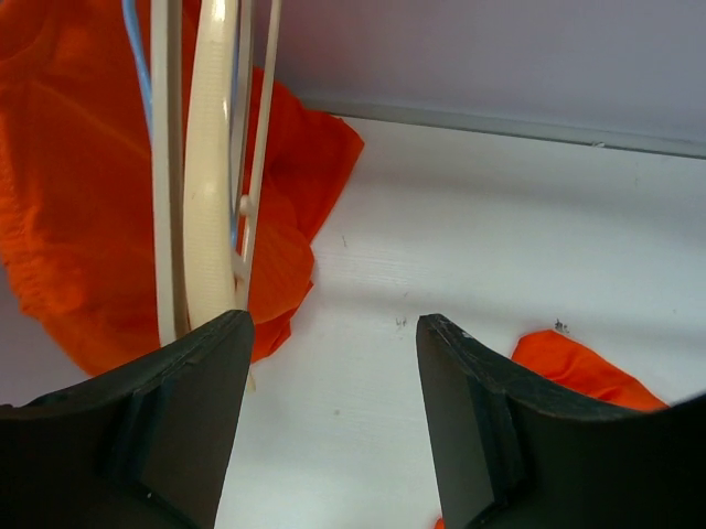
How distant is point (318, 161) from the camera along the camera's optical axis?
1.988ft

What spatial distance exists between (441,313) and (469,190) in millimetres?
177

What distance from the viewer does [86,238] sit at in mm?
196

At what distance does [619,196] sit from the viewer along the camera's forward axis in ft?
1.881

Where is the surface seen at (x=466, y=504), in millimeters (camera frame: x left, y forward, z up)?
(-25, 91, -50)

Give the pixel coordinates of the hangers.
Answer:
(207, 187)

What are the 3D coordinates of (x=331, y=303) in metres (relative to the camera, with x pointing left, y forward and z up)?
(0.022, 0.569, -0.043)

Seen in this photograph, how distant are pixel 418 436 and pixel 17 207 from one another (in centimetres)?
46.9

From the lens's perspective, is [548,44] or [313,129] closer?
[548,44]

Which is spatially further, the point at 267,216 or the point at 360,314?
the point at 360,314

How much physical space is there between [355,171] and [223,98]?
47.7cm

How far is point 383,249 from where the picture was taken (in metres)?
0.582

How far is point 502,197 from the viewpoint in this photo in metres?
0.586

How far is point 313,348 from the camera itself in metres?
0.555

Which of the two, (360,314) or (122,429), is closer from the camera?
(122,429)

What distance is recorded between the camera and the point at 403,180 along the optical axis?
1.986ft

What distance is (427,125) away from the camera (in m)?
0.629

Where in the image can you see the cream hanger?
[210, 165]

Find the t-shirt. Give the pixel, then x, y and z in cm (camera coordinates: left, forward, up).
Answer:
(574,369), at (-26.2, 49.6, -11.5)

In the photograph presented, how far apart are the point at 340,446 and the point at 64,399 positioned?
1.613 feet
